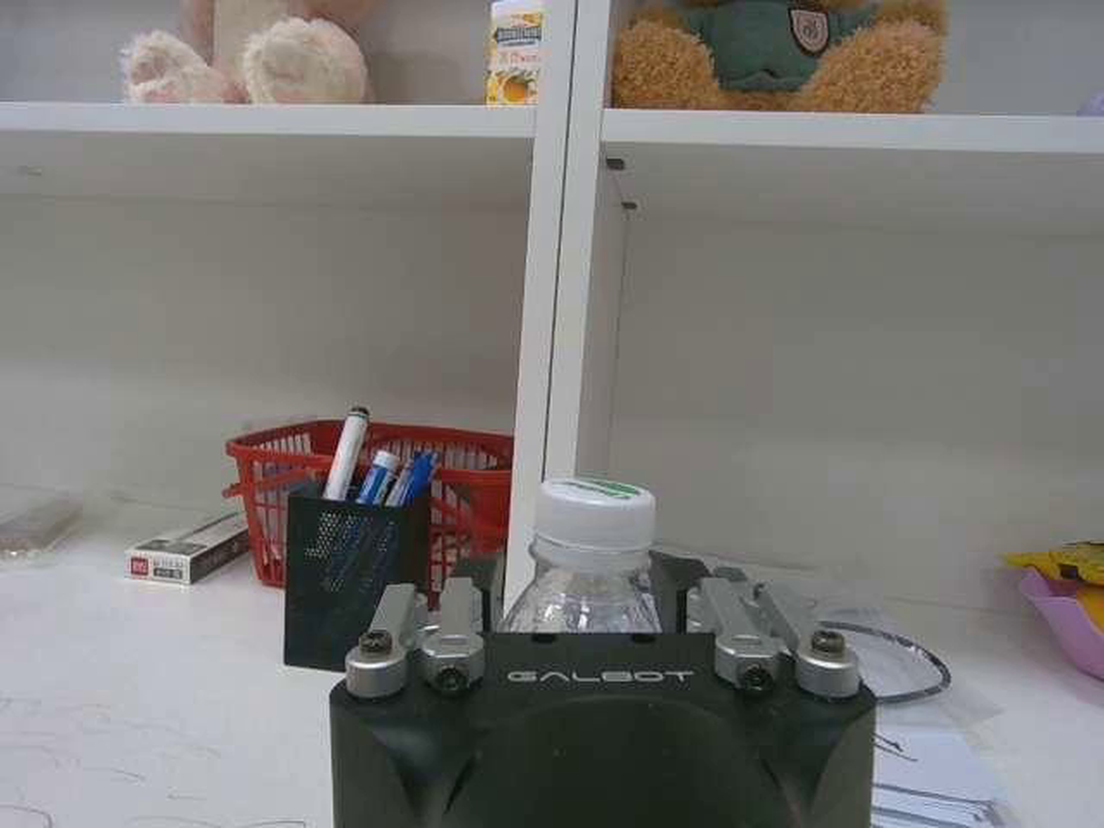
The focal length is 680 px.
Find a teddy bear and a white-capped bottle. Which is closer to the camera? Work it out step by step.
Teddy bear: pixel (294, 50), depth ~ 43.7 cm
White-capped bottle: pixel (595, 525), depth ~ 18.3 cm
Depths: 18.3 < 43.7
Closer: white-capped bottle
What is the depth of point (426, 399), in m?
0.659
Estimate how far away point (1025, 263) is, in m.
0.550
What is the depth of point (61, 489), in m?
0.755
